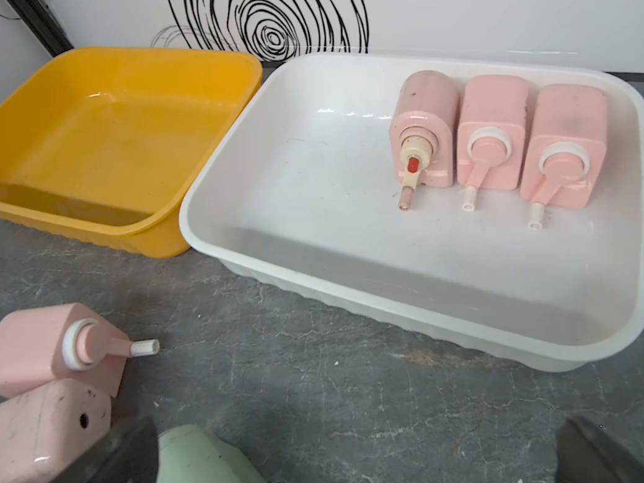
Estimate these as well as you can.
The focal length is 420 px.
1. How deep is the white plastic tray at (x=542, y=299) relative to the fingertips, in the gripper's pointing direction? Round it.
0.20 metres
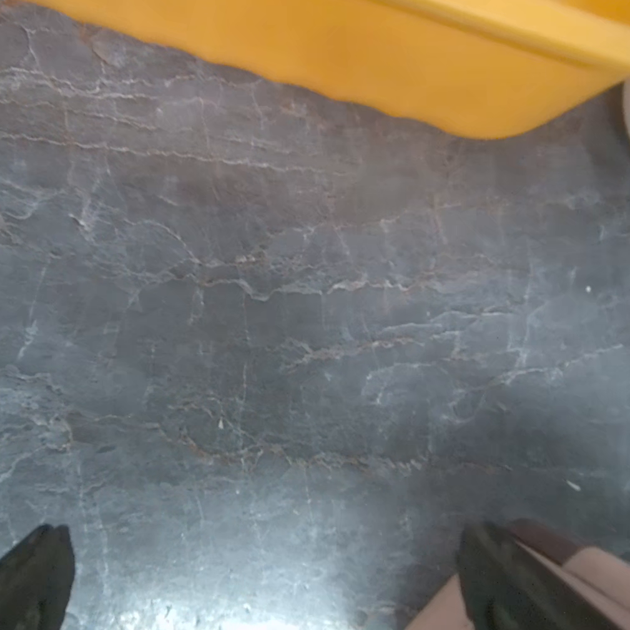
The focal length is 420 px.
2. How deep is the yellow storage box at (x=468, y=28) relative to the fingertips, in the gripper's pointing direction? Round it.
0.05 metres
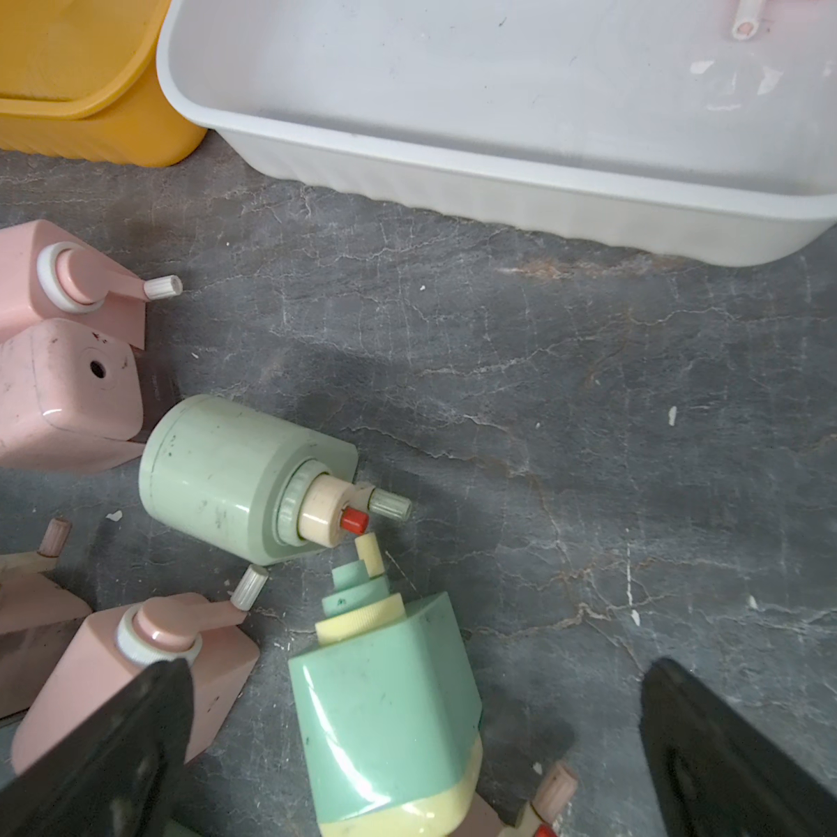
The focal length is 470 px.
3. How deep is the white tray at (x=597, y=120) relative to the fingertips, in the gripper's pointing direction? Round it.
0.23 metres
